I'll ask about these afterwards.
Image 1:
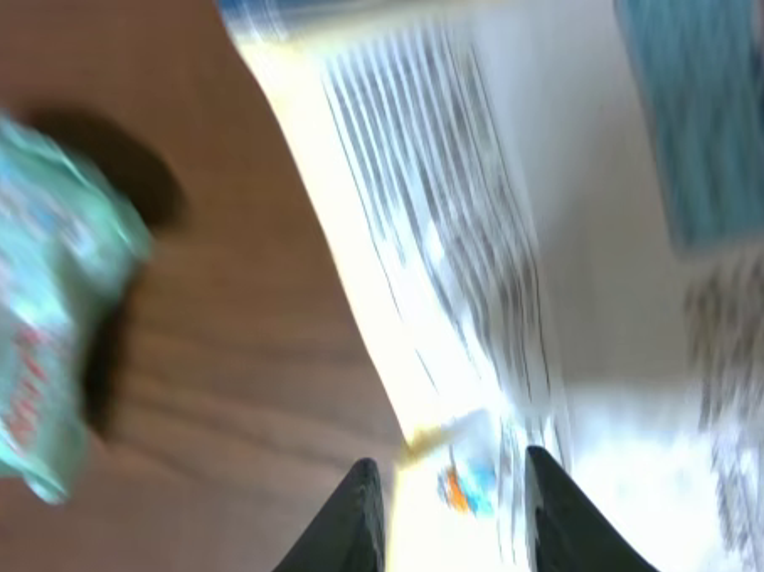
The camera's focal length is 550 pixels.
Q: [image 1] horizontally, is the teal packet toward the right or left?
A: left
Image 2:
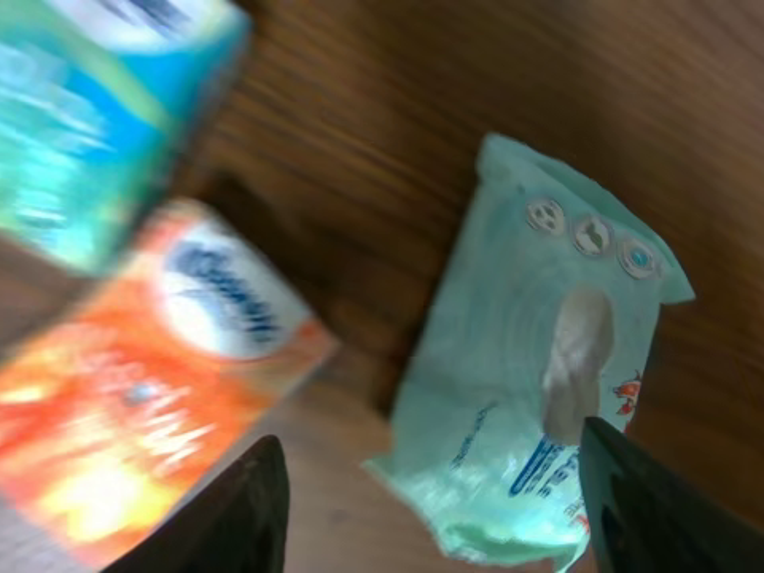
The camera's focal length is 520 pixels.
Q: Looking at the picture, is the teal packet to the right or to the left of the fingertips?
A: right
